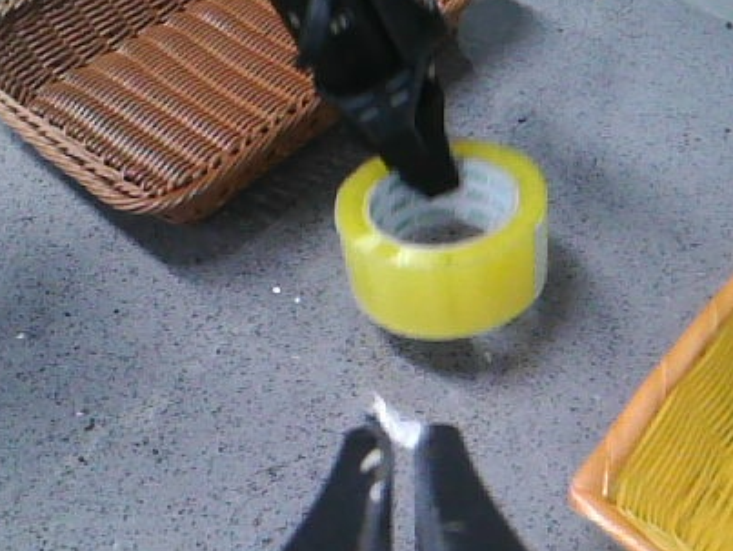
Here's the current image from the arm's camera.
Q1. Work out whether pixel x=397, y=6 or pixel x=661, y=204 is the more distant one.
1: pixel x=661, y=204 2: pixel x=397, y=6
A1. 1

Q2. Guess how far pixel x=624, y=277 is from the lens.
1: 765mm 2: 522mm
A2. 2

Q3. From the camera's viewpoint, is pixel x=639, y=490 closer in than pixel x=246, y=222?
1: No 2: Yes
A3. 2

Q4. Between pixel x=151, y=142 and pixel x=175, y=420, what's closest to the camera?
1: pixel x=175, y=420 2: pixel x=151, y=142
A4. 1

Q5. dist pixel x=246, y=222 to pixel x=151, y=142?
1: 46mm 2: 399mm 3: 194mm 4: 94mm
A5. 4

